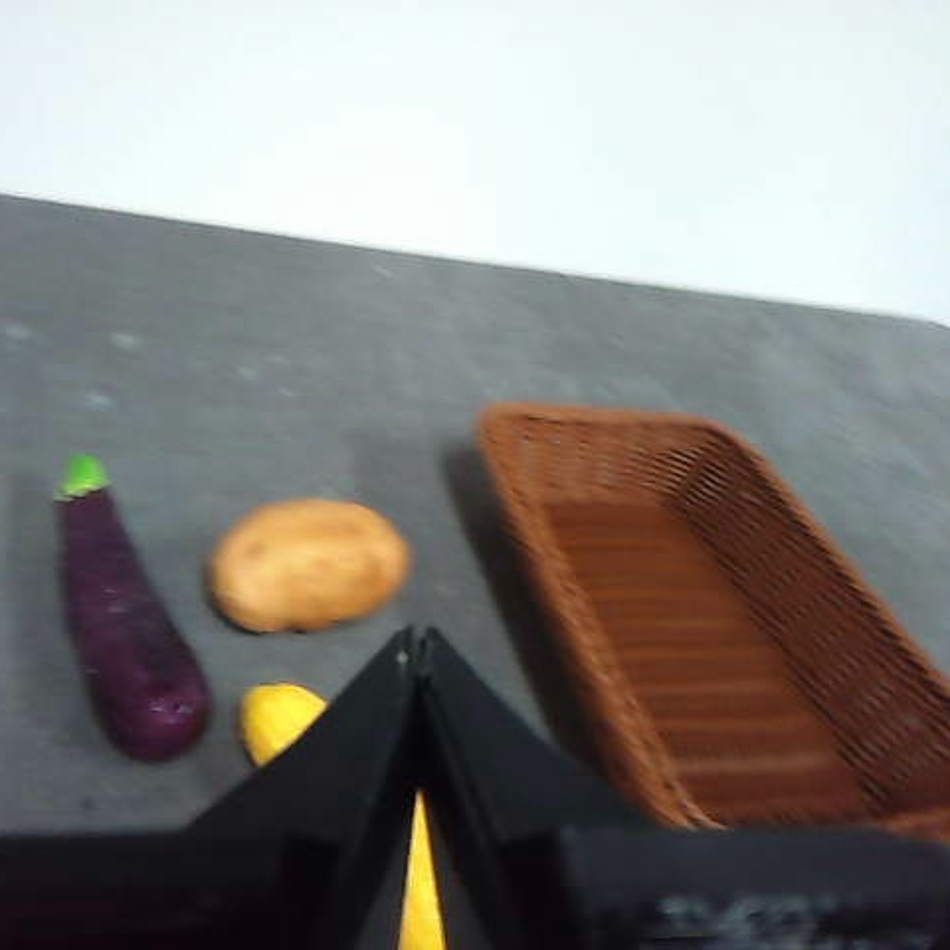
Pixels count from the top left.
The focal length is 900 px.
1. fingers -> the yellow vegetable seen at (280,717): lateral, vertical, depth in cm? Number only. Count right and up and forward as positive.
[-5.5, -14.4, +18.8]
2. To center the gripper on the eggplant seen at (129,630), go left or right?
left
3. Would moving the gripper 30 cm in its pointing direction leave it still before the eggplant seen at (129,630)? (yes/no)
No
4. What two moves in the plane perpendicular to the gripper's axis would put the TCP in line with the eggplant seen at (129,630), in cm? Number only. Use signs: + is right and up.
[-11.7, -11.5]
